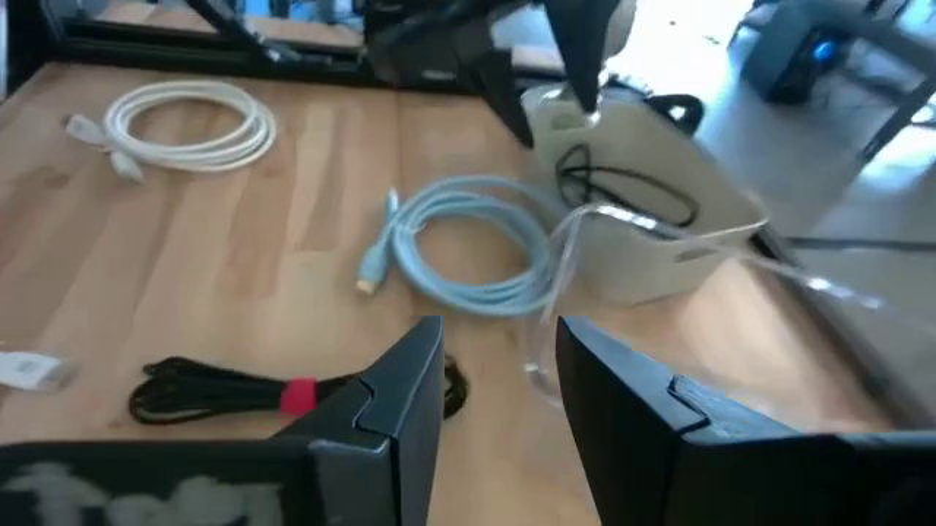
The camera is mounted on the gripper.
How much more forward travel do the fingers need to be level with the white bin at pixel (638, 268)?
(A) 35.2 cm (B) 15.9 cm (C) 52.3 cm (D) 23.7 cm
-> (D)
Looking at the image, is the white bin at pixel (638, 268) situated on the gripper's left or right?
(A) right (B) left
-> (A)
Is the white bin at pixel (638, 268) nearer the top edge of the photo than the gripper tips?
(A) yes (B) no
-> (A)
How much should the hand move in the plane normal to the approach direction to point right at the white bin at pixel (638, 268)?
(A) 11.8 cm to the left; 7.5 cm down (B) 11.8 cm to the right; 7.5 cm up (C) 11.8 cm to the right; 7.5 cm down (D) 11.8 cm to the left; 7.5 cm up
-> (C)
